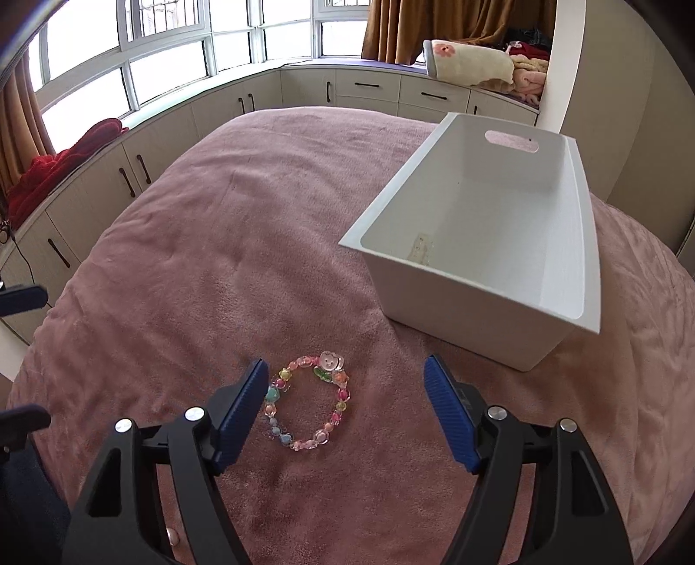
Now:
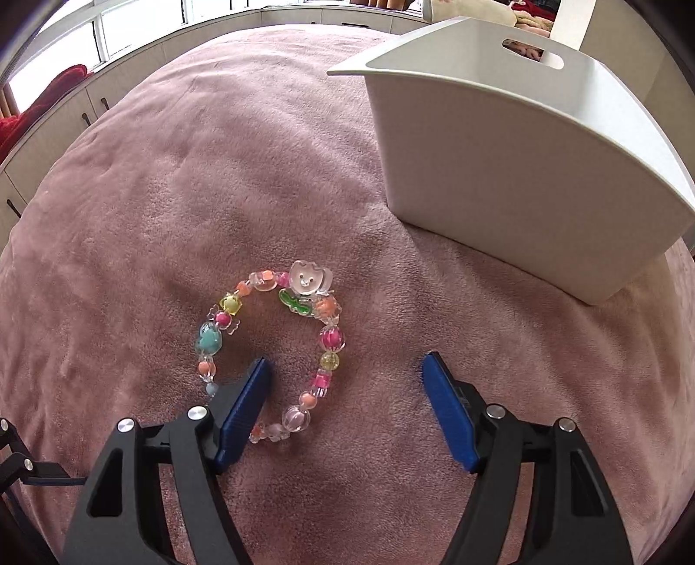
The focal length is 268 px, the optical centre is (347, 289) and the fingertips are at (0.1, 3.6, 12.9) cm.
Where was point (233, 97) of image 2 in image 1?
[270, 208]
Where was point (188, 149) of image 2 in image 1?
[241, 255]
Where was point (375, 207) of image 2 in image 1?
[372, 312]
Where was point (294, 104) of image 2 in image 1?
[317, 219]
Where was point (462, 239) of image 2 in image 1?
[429, 332]
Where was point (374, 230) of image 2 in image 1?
[370, 330]
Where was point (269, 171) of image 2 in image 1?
[305, 287]
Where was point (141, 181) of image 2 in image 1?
[208, 278]
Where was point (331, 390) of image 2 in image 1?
[341, 422]
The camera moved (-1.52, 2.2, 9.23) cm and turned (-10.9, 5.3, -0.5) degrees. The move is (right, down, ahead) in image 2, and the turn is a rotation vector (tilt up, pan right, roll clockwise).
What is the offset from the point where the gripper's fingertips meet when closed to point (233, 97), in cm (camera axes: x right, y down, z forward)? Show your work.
Match in image 1: (270, 208)
Lens distortion: too large to triangulate
Depth ~ 18.8 cm
Right of the camera ~ -10.8 cm
Down from the camera ~ -18.2 cm
Offset = (right, down, depth) - fingertips = (-10.8, -18.2, 18.8) - (0.1, 3.6, 12.9) = (-10.9, -21.8, 5.9) cm
If I closed now, would that point be between the fingertips? no
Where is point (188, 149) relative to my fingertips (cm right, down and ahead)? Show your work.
Match in image 1: (241, 255)
Lens distortion: too large to triangulate
Depth ~ 16.0 cm
Right of the camera ~ -12.4 cm
Down from the camera ~ -10.9 cm
Offset = (right, down, depth) - fingertips = (-12.4, -10.9, 16.0) - (0.1, 3.6, 12.9) = (-12.5, -14.5, 3.1) cm
If I closed now, would that point be between the fingertips? no
